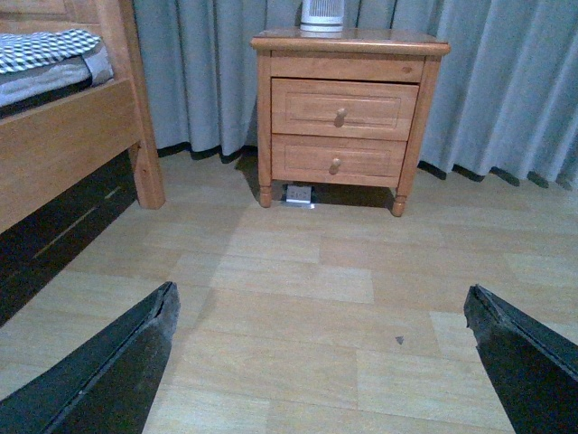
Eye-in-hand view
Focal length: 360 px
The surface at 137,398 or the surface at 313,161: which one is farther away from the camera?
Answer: surface at 313,161
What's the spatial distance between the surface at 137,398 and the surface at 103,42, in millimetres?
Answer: 955
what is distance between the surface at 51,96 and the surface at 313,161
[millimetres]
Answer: 615
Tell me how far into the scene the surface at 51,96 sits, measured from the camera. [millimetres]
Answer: 704
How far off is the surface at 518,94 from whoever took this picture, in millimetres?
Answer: 1113
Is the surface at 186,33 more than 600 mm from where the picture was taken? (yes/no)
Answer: yes
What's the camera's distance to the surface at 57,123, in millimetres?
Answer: 666
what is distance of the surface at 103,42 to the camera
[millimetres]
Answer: 823
